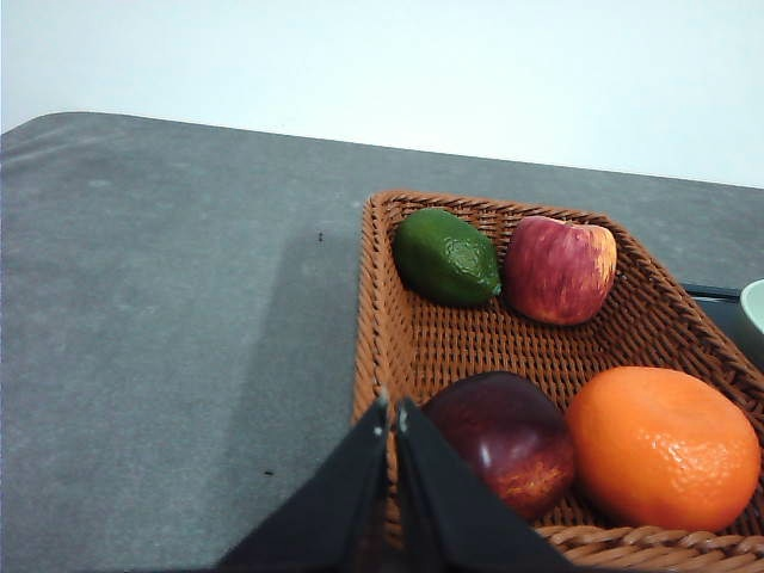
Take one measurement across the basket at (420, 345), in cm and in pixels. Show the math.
Real span ≈ 19.8 cm
Opposite edges: (360, 303), (712, 324)
Span in the image = √((712 − 360)² + (324 − 303)²) = 353 px
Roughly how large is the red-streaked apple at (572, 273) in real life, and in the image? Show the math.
Real span ≈ 6.9 cm
Opposite edges: (504, 263), (612, 280)
Span in the image = √((612 − 504)² + (280 − 263)²) = 109 px
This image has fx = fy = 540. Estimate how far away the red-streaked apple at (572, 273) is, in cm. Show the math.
Depth = focal length × real span / span in the image = 540 × 6.9 / 109 = 34.2 cm
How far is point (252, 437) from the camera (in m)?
0.275
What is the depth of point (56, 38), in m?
0.631
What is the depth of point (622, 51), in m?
0.663
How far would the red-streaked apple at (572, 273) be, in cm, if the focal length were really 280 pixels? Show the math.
Depth = focal length × real span / span in the image = 280 × 6.9 / 109 = 17.7 cm
